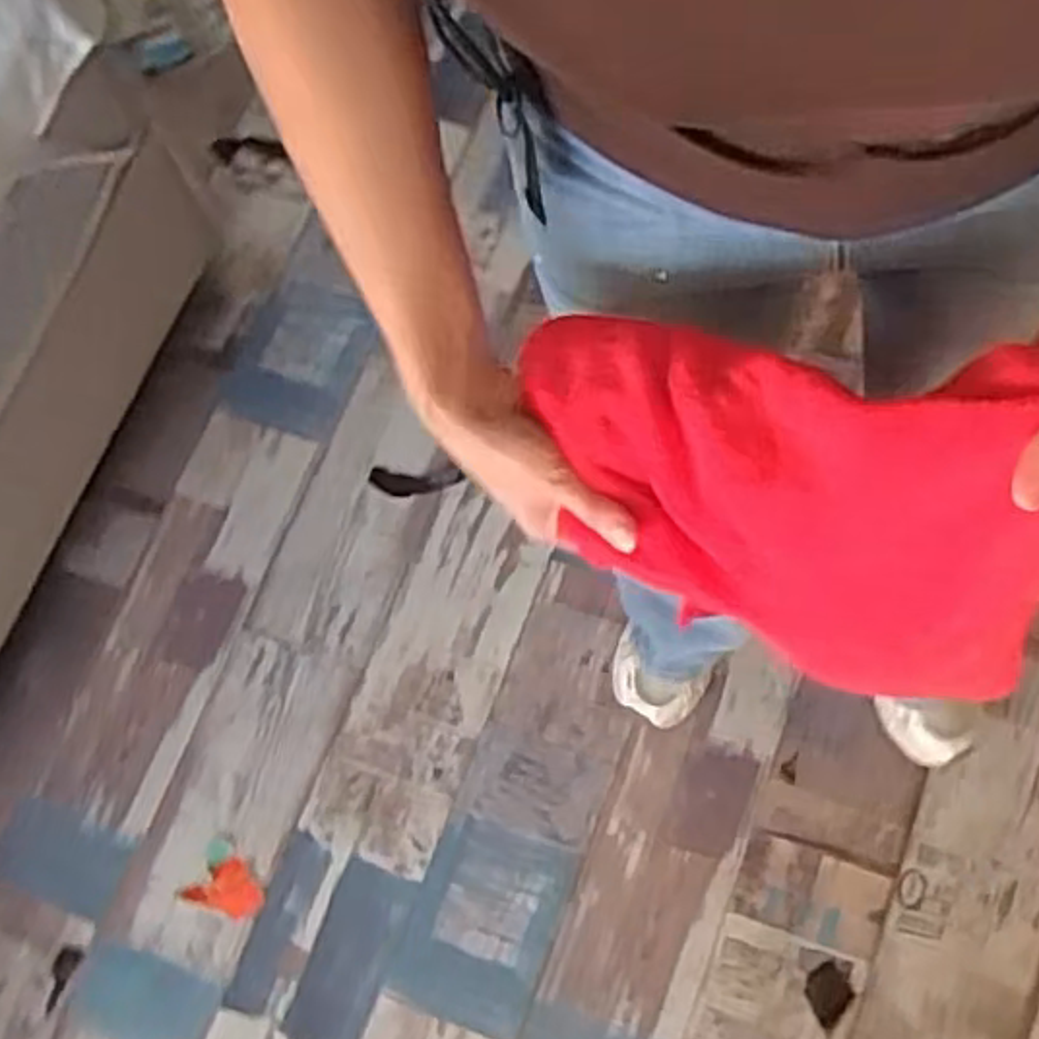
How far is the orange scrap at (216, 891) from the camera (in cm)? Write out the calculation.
Edge pixels: (177, 893), (264, 893)
True size ≈ 10.3 cm
Size in the image = 264 − 177 = 87 px
Focal length ≈ 1100 px
Distance = focal length × true size / size in the image = 1100 × 10.3 / 87 = 130.2 cm
